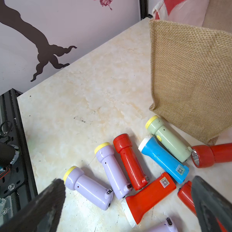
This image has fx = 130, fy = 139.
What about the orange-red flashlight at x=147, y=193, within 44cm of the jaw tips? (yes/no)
Yes.
